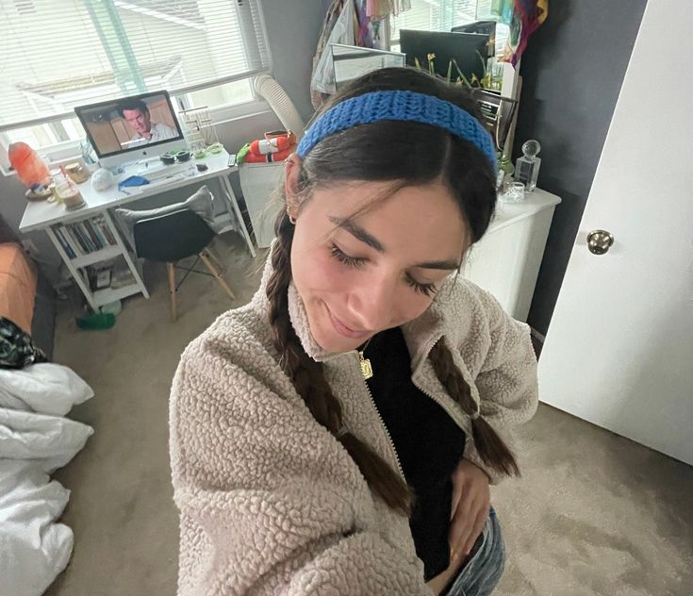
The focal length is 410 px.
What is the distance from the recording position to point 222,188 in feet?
9.65

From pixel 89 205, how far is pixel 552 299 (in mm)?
2377

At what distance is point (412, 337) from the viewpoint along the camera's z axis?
0.65 metres

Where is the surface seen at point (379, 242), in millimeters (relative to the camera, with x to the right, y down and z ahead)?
(37, -62, 456)

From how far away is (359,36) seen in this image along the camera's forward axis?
2.42 meters

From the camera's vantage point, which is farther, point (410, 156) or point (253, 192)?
point (253, 192)

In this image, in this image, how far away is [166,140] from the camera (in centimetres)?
252

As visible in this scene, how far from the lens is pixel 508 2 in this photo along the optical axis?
126 cm

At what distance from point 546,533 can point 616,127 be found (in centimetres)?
123

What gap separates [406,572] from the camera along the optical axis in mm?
470

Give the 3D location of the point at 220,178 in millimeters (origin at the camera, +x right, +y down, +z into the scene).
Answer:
(-853, -805, 2736)

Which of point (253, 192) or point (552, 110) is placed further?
point (253, 192)

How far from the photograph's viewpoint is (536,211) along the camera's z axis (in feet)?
4.64

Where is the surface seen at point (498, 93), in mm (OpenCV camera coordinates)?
(559, -752, 1493)

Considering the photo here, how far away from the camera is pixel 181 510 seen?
0.50 meters

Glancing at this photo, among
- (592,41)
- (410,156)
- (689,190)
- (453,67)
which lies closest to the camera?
(410,156)

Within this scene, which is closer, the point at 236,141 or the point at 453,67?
the point at 453,67

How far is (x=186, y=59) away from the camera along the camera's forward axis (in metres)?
2.77

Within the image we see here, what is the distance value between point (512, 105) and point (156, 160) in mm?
2156

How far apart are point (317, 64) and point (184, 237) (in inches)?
63.6

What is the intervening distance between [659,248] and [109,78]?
3111 millimetres

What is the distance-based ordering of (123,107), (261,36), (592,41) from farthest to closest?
(261,36), (123,107), (592,41)

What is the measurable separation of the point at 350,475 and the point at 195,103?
10.5 feet
